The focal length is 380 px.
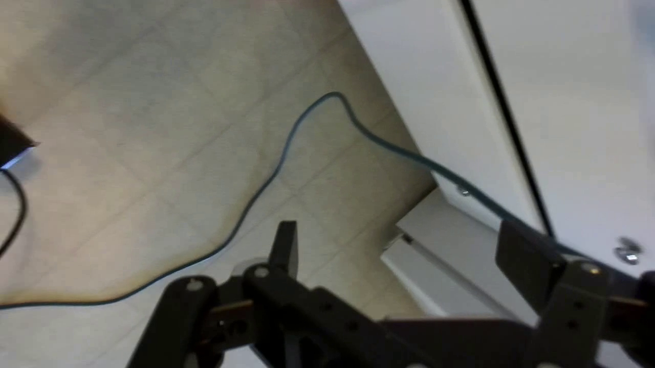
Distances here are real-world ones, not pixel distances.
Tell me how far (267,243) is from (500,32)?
0.708 m

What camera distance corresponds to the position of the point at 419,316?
4.142ft

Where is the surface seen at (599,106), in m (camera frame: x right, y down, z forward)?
(0.285, -0.086, 0.399)

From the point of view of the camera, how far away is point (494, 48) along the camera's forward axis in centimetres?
46.7

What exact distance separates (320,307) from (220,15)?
0.772 meters

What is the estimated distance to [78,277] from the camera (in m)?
0.813

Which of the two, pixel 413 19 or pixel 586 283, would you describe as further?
pixel 413 19

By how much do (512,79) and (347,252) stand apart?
2.270 ft

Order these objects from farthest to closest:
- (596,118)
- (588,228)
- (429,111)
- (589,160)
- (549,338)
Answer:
(429,111)
(588,228)
(589,160)
(596,118)
(549,338)

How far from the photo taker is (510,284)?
0.773m

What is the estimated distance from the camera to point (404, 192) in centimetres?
106.0

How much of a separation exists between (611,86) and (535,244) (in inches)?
13.19

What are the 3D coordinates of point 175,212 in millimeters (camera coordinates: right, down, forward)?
(-346, 57, 838)

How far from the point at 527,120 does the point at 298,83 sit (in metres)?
0.496

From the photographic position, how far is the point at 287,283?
109mm

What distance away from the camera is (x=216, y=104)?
0.793 meters

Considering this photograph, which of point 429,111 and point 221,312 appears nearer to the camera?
point 221,312

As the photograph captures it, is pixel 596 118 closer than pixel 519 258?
No

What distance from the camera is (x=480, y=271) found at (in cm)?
83.2

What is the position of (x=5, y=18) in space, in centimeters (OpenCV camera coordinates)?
(-53.7, -27.9, 62.2)

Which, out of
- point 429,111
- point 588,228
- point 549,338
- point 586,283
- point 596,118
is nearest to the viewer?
point 549,338

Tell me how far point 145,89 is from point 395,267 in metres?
0.705

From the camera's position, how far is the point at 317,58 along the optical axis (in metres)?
0.840
